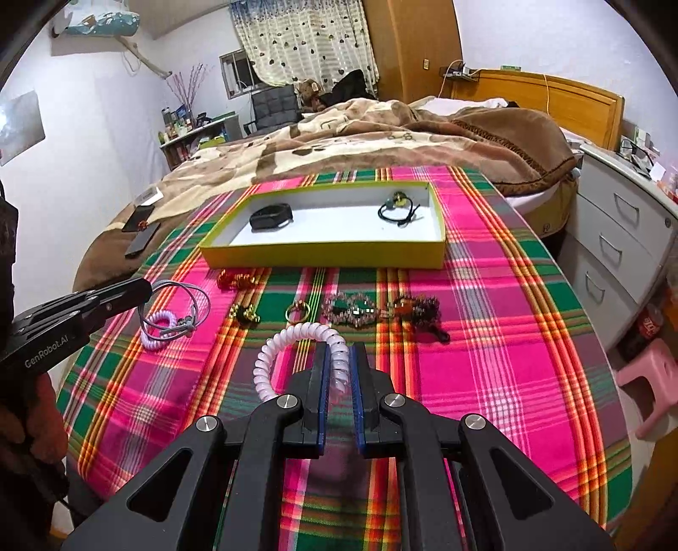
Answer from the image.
Estimate the camera's range to point (529,381). [m] -> Roughly 0.142 m.
I want to know how far point (226,308) is from the camera. [m] -> Close to 0.249 m.
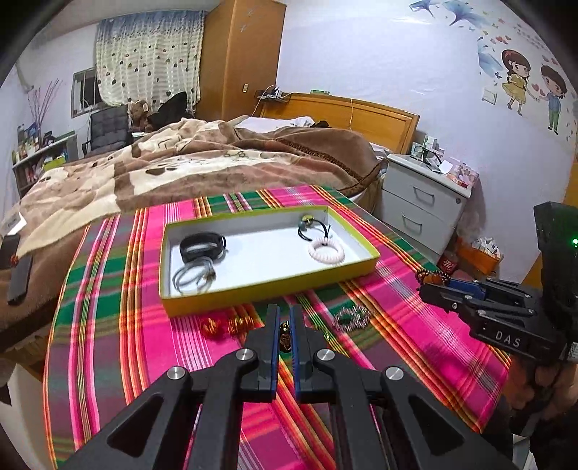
Estimate the camera's range to point (359,98). [m] -> Roughly 1.226 m.
I want to know how far point (293,270) is from the camera. [m] -> Close to 0.295 m.
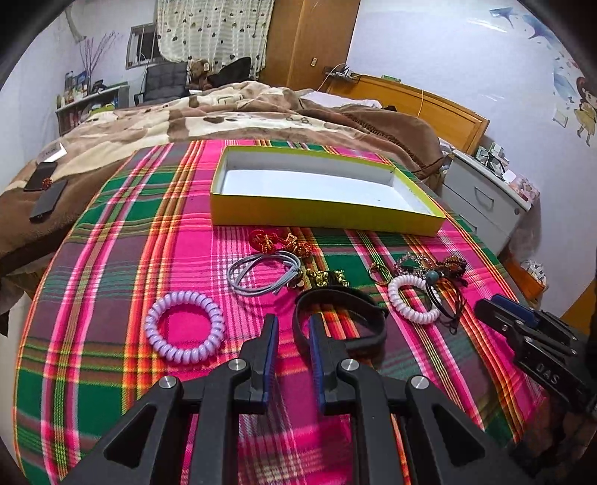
Estimate the camera's range to point (228,237). [m] -> Roughly 0.200 m.
I want to know how far point (426,383) is from the camera. [m] -> Close to 0.062 m.
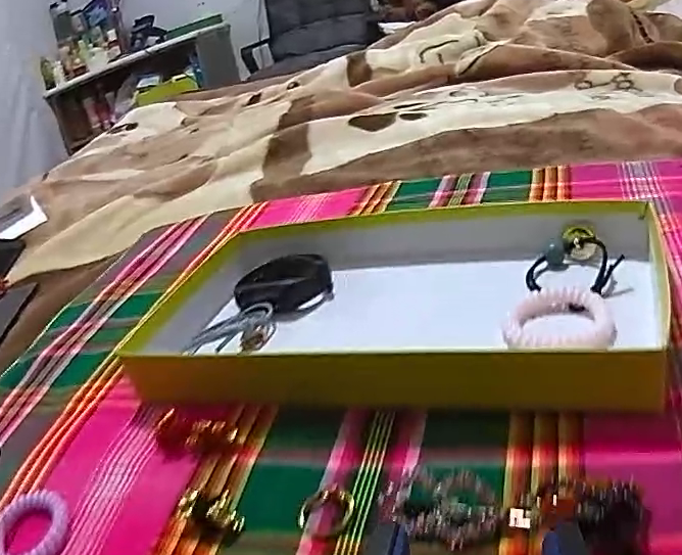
Estimate the camera's range to point (563,304). [m] -> Roughly 0.311 m.
I want to know how far point (37,405) is from the camera. [m] -> Close to 0.386 m.
